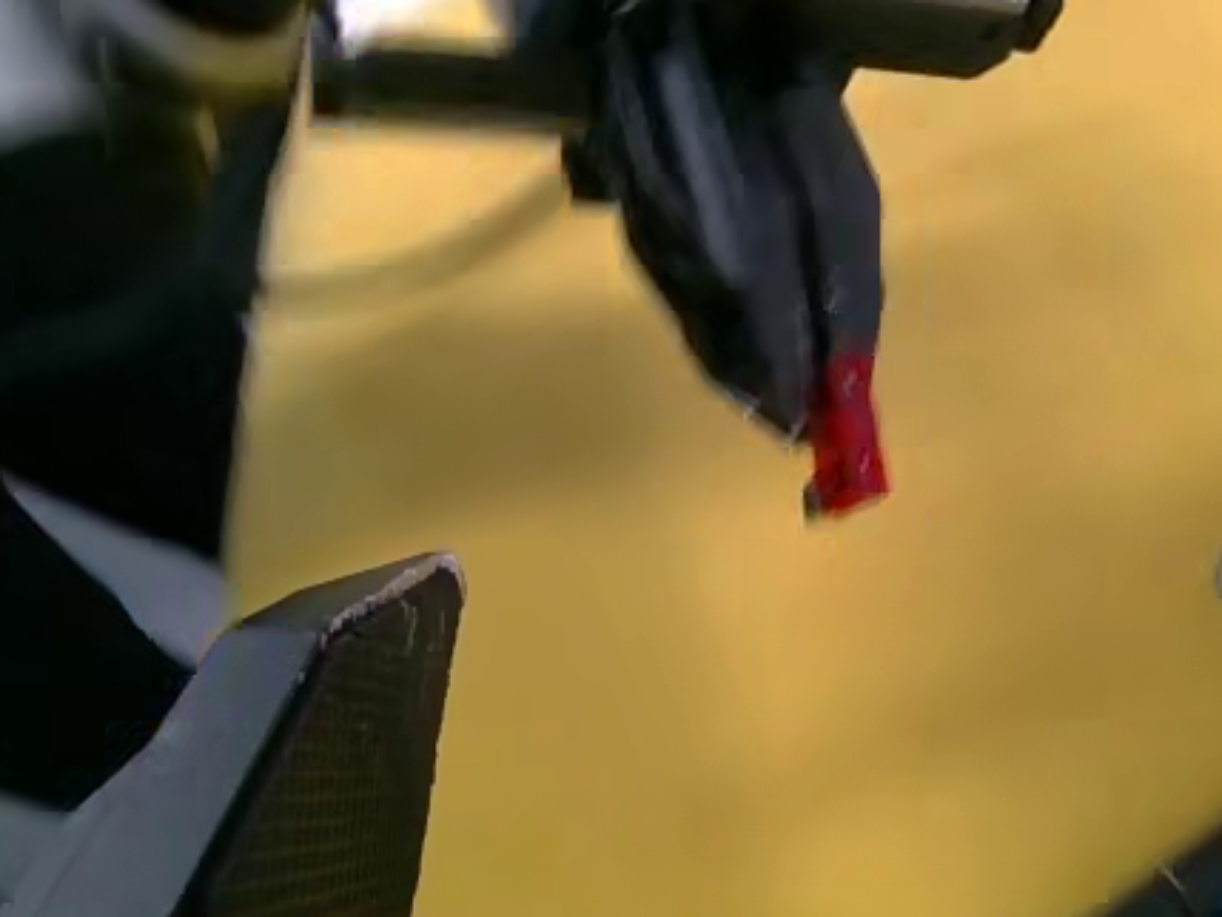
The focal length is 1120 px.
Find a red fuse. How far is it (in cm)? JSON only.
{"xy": [850, 445], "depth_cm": 14.1}
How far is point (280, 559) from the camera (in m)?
0.328
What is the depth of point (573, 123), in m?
0.181
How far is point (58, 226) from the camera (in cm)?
27.7
